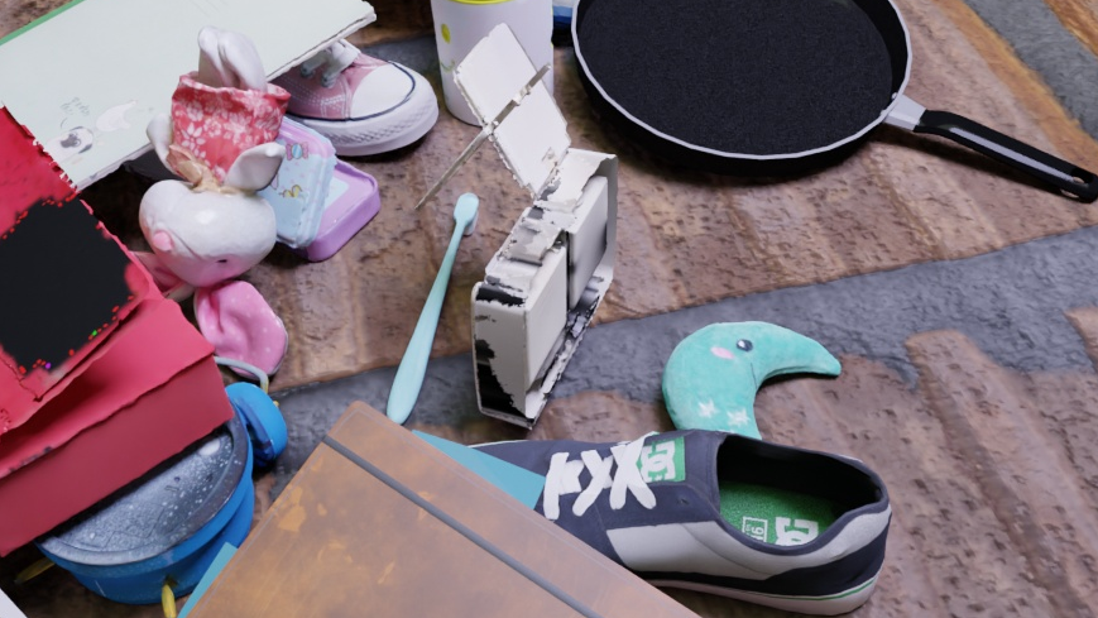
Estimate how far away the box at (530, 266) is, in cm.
61.1
